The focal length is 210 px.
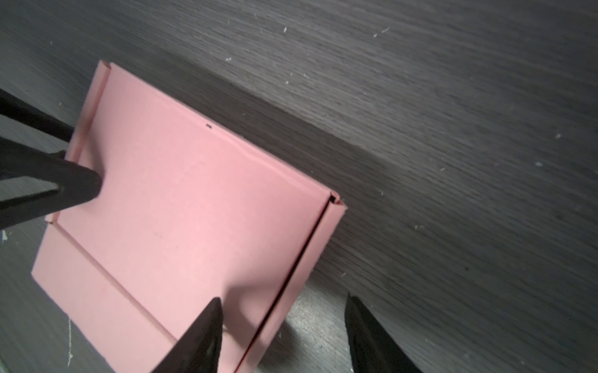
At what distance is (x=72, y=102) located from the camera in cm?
18.9

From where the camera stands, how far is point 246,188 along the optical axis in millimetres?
95

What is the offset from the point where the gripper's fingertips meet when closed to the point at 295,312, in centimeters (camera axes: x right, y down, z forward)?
(0.7, 2.2, 3.6)

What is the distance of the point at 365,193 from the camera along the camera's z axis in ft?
0.394

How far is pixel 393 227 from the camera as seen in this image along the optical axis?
0.380 feet

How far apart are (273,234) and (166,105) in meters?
0.084

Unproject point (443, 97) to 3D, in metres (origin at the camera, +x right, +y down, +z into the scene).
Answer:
(0.083, -0.045, 0.110)

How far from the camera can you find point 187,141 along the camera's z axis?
10.5cm

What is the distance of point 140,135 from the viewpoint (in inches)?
4.46

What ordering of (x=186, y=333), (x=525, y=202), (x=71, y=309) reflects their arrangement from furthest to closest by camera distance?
(x=71, y=309) > (x=525, y=202) > (x=186, y=333)

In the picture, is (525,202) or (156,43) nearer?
(525,202)

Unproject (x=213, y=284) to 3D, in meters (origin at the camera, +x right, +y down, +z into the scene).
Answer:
(-0.034, 0.043, 0.099)

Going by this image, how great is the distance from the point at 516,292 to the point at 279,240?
117 millimetres

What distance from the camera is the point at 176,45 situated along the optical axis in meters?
0.158

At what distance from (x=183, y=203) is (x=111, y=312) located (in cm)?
7.5

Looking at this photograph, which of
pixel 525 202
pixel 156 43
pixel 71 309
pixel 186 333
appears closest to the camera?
pixel 186 333

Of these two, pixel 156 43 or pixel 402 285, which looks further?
pixel 156 43

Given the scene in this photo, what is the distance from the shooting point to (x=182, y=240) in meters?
0.105

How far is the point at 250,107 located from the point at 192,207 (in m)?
0.074

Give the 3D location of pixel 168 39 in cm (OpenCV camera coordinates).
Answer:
(-8.9, -10.7, 16.0)

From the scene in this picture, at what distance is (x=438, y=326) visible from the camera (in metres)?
0.109

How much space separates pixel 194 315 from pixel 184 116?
0.301 feet

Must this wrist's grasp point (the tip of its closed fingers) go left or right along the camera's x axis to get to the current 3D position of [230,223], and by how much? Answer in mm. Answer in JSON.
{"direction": "left", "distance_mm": 25}

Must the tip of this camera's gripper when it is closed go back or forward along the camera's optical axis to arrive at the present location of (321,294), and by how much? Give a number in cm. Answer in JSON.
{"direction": "forward", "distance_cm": 3.2}

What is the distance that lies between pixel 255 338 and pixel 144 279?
0.218 feet

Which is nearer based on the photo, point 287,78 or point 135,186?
point 135,186

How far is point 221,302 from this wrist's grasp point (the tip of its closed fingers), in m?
0.029
